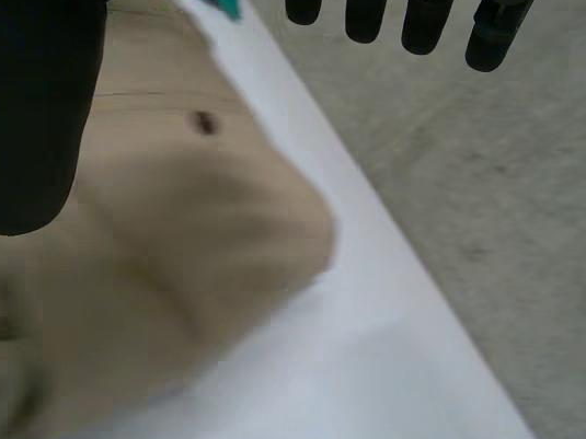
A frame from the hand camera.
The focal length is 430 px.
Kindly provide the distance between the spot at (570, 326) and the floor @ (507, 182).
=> 0.197 meters
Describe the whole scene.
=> A blurry tan, cloth-like item lies on a white surface on the left side of the view. Beyond the white surface's edge, a mottled grey floor fills the right side. Black gripper parts show at the top and upper left, and a bit of teal is visible near the top.
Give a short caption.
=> Blurry close-up from a gripper camera
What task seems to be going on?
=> Possibly handling tan, cloth-like material
